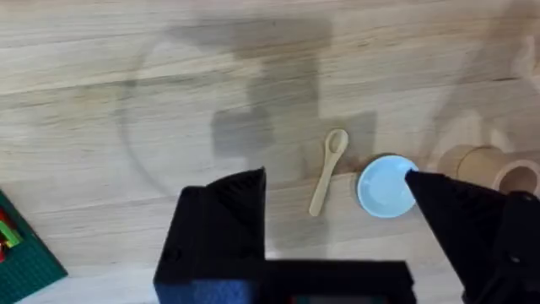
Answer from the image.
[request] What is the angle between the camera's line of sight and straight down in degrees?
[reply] 13
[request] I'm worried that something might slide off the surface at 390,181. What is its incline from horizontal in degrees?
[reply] 3
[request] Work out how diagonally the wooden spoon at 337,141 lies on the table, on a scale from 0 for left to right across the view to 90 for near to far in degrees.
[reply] 71
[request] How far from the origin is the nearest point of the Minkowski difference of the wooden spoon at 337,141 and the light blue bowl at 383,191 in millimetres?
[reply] 31
